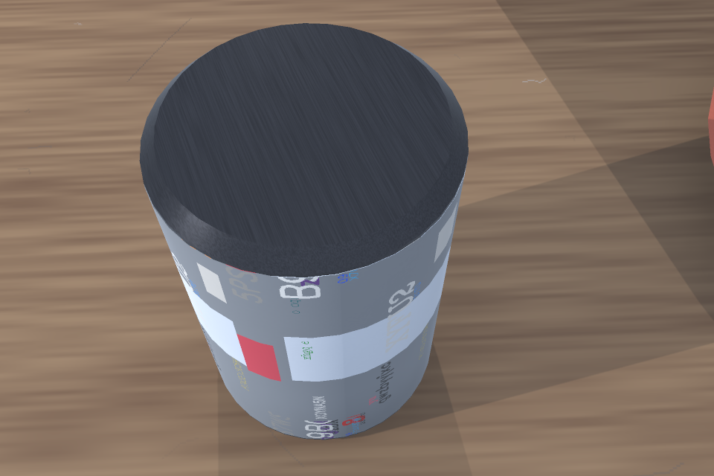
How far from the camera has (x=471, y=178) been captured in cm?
29.1

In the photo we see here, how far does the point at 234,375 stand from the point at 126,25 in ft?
0.69

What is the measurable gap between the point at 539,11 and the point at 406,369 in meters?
0.21

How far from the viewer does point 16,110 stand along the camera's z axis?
31.2 centimetres

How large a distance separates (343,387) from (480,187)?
124mm

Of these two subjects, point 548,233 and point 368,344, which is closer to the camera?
point 368,344

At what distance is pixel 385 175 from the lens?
152mm

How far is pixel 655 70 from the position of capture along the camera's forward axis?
325 millimetres

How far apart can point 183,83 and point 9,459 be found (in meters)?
0.14

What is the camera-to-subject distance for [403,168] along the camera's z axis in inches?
6.02

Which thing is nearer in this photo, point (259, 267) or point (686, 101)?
point (259, 267)

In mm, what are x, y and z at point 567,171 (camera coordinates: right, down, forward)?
(85, -27, 293)

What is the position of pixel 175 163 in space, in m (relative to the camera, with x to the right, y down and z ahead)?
(-0.039, -0.016, 0.154)

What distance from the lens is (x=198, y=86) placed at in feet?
0.55

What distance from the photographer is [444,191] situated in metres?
0.15

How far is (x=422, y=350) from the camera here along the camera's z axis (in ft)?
0.69

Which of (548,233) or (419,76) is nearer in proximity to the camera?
(419,76)
